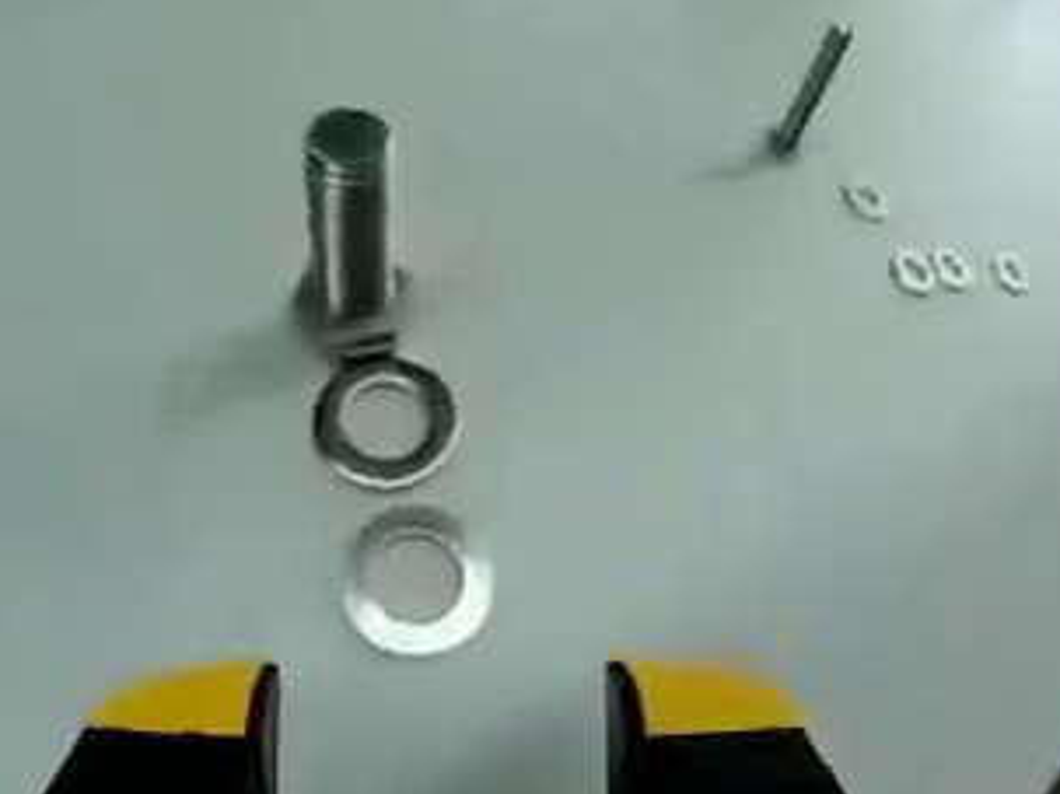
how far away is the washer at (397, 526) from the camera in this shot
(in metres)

Approx. 0.17 m

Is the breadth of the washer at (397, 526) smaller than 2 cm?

No

